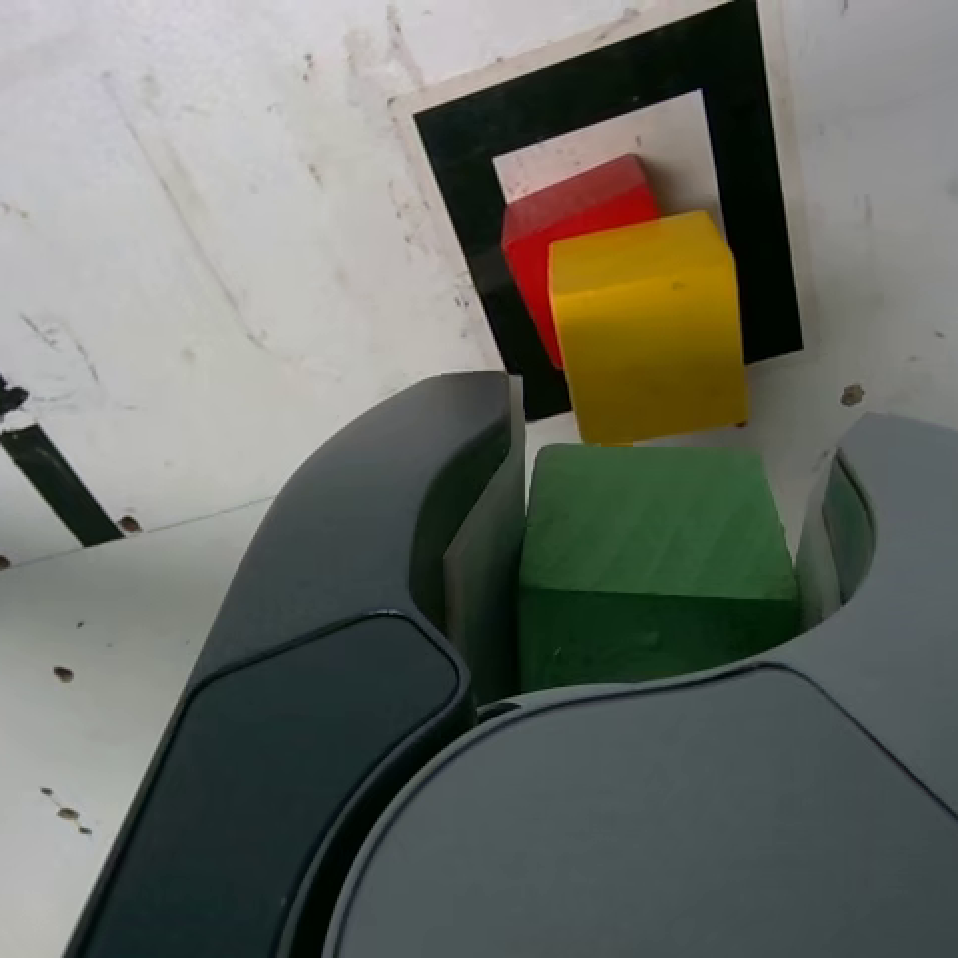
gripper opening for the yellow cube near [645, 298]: 3.9cm
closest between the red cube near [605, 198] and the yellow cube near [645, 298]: The yellow cube
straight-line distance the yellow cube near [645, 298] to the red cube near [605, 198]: 4.7cm
